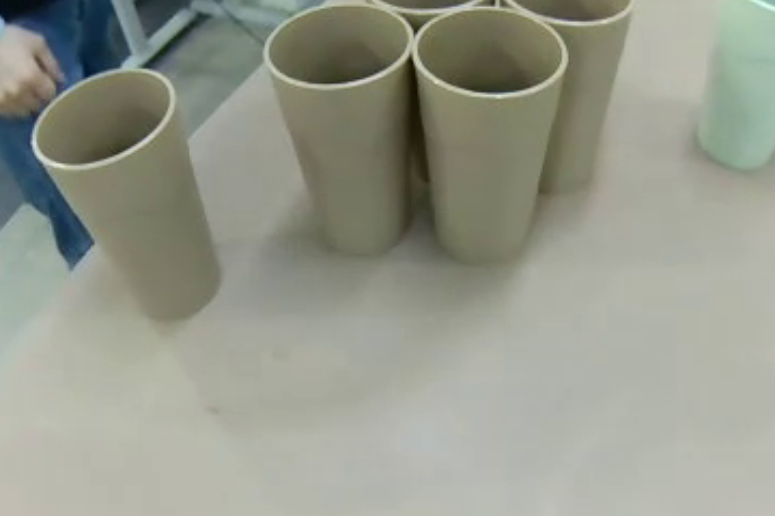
### Does the lone brown cup at (x=134, y=190) have a width larger than 30 mm?
A) No
B) Yes
B

### Depth to the lone brown cup at (x=134, y=190), please.
A) 426 mm
B) 823 mm
C) 220 mm
D) 1592 mm
A

